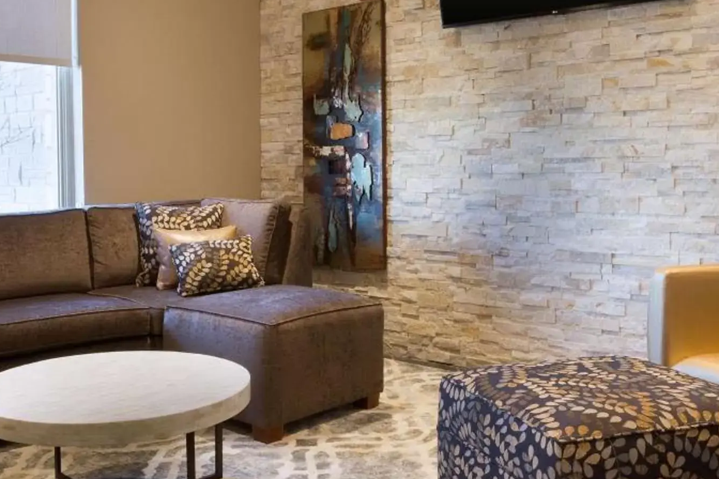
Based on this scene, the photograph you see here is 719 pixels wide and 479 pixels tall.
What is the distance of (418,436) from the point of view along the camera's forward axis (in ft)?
10.7

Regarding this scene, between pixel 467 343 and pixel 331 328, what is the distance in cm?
119

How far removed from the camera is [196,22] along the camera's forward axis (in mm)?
4916

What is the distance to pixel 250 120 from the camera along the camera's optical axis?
5240 mm

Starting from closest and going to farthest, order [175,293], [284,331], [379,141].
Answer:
1. [284,331]
2. [175,293]
3. [379,141]

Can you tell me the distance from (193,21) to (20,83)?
3.66 feet

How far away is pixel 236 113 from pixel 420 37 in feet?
4.25

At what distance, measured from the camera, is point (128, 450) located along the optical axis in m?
3.03

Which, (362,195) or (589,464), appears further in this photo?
(362,195)

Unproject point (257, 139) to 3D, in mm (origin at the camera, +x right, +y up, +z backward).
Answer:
(-635, 614, -5297)

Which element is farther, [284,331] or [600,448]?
[284,331]

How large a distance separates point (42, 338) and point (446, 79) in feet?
7.64

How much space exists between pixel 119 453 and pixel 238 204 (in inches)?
61.8

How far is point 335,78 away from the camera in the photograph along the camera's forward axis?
479cm

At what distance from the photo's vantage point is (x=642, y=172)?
12.2 feet

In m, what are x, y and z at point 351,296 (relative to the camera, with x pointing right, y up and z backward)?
(-0.04, -0.24, -3.55)

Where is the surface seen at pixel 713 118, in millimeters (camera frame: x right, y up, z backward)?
(1390, 471, -3508)

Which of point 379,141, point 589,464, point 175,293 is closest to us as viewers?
point 589,464

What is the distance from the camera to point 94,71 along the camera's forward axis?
175 inches

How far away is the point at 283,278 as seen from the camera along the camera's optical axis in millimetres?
4145

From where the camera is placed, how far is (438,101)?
439 cm

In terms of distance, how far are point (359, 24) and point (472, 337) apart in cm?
177

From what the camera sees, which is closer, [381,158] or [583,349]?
[583,349]
